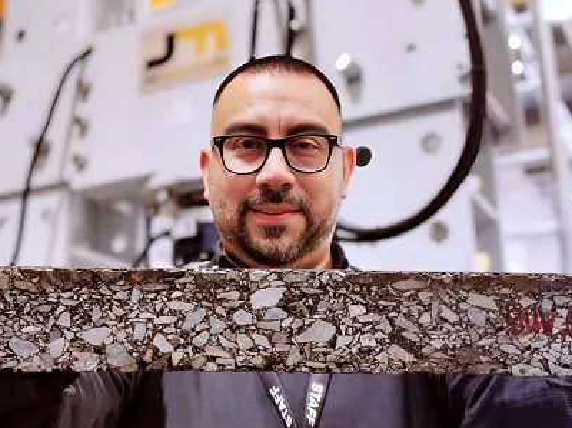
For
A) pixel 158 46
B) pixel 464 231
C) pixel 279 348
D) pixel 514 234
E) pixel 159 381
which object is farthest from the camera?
pixel 514 234

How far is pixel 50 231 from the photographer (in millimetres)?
1534

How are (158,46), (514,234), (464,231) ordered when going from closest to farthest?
(464,231), (158,46), (514,234)

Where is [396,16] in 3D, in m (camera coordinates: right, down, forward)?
(0.18, -0.33, 1.33)

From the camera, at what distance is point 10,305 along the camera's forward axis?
20.7 inches

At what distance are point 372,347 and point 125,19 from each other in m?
1.47

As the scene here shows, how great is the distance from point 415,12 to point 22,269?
0.96m

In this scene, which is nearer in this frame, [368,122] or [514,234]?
[368,122]

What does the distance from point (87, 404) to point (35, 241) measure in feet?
2.94

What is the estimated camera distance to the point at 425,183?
4.12ft

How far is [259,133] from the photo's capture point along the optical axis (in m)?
0.90

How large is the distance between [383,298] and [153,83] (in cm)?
105

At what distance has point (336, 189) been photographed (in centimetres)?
93

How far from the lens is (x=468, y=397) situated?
0.88m

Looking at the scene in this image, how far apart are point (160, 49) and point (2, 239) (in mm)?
494

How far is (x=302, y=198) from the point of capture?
89 cm

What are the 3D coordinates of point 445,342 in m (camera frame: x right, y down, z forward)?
(0.11, 0.09, 0.54)

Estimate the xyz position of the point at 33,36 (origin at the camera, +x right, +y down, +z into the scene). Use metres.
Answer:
(-0.54, -0.38, 1.69)

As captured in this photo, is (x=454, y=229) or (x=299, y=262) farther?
(x=454, y=229)

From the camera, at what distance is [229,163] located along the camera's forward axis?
2.98ft

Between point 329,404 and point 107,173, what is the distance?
78 centimetres

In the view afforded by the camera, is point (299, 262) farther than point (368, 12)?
No

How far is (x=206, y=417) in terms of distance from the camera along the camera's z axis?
33.6 inches
